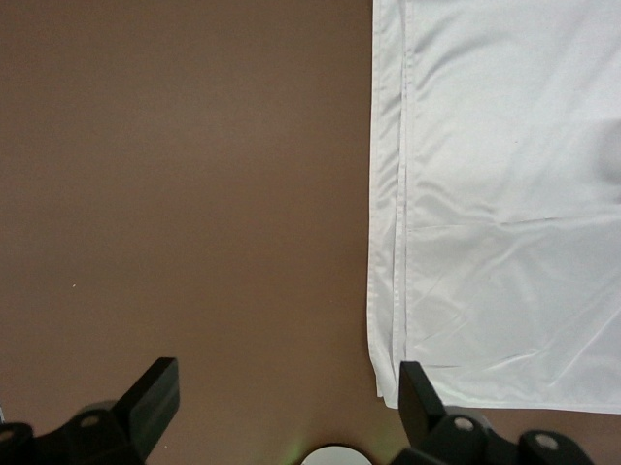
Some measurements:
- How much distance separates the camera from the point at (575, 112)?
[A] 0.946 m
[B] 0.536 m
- B
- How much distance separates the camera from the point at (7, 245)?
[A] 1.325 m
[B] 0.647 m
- B
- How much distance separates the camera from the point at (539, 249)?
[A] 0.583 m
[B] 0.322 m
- A
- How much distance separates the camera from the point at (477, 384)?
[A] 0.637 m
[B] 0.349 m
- A
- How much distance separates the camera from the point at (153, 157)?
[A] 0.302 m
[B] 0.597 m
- B
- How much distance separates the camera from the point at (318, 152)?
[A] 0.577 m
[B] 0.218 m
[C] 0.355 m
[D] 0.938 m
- A
